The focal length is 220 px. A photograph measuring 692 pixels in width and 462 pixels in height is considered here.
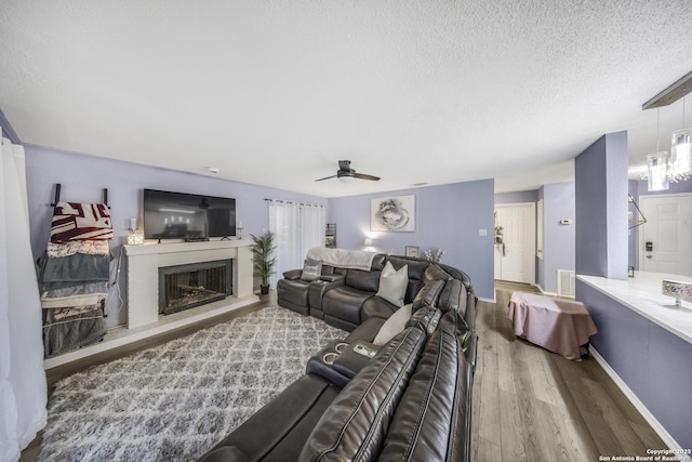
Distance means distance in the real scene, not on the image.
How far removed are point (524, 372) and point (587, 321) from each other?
35.8 inches

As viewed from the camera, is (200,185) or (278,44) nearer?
(278,44)

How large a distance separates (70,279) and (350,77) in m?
3.44

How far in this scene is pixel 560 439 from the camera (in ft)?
4.58

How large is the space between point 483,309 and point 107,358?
499 centimetres

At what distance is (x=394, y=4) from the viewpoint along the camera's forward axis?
875mm

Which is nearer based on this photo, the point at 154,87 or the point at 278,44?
the point at 278,44

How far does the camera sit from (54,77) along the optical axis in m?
1.28

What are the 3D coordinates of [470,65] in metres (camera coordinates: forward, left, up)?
(1.19, -0.69, 0.91)

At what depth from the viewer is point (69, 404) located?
5.42 ft

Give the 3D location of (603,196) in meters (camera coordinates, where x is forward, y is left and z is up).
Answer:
(2.10, -2.52, 0.34)

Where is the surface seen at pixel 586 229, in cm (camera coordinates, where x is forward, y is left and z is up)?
(242, -270, 1)

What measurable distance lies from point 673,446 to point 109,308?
5.27 m

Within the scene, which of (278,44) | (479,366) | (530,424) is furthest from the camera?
(479,366)

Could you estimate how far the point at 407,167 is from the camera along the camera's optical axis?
10.4ft

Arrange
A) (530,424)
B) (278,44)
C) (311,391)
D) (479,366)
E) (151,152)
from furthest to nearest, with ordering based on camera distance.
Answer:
(151,152)
(479,366)
(530,424)
(311,391)
(278,44)

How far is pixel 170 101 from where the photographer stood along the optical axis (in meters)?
1.54

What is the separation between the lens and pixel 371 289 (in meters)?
3.18

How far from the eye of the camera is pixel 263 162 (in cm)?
296

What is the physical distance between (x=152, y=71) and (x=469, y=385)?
2250mm

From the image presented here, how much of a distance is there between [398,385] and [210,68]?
182 centimetres

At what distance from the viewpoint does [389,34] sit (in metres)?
1.00

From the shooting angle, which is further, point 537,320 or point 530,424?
point 537,320
